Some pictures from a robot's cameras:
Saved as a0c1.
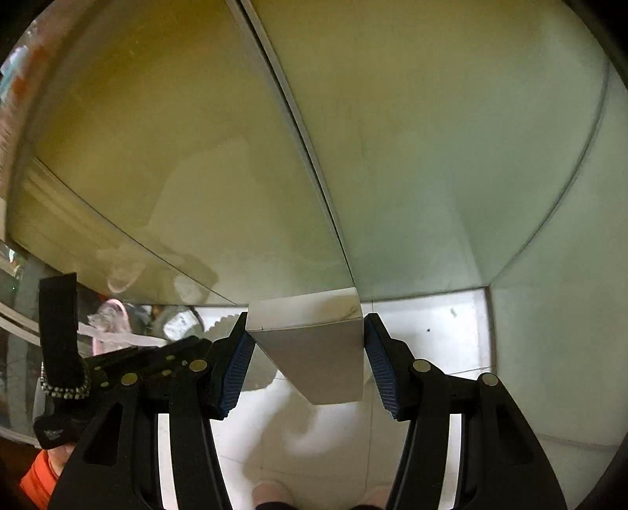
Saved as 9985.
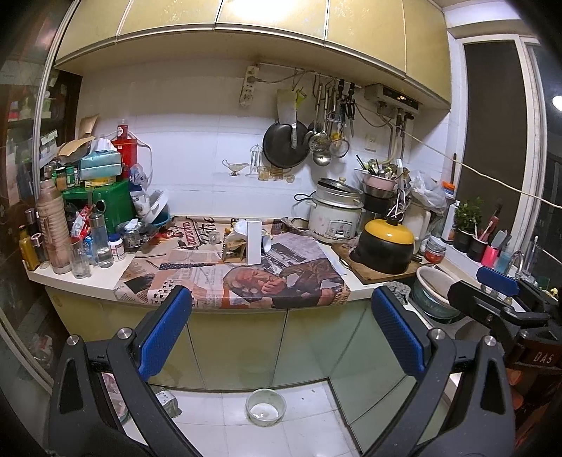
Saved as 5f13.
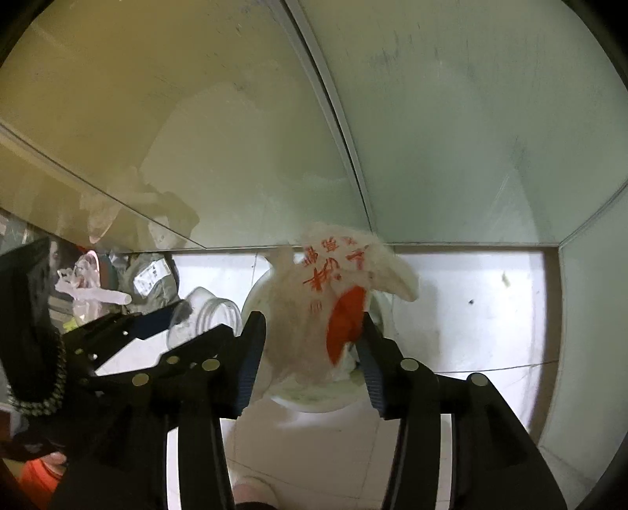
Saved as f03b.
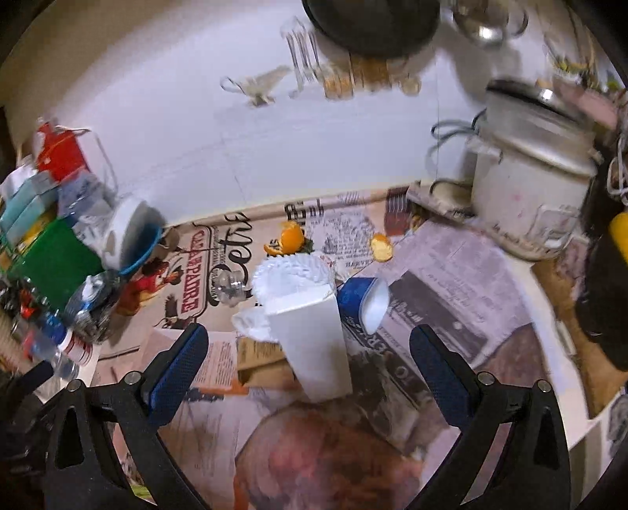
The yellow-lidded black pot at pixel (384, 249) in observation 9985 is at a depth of 76.1 centimeters.
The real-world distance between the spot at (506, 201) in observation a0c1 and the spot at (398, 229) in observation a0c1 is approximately 13.8 centimeters.
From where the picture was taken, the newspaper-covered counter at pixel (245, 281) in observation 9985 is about 68.2 centimeters away.
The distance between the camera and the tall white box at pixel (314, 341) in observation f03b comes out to 18.1 centimeters.
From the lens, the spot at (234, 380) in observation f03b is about 28.4 centimeters away.
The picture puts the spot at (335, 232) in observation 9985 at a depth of 97.5 centimeters.
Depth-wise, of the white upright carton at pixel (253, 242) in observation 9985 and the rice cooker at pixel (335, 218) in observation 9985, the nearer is the white upright carton.
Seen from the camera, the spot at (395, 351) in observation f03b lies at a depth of 27.5 centimeters.
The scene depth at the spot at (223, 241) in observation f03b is 52.2 centimeters.
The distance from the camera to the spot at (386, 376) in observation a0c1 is 7.9 centimeters.
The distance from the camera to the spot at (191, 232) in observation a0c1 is 29.3 centimeters.
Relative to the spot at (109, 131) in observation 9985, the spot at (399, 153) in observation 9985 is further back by 38.2 centimeters.
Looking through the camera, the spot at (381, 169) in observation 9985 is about 100.4 centimeters away.
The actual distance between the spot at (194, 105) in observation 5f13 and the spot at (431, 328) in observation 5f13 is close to 41.7 centimeters.
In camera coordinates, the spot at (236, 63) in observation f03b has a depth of 31.9 centimeters.
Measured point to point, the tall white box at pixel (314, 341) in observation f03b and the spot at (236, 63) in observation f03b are 46.2 centimeters apart.
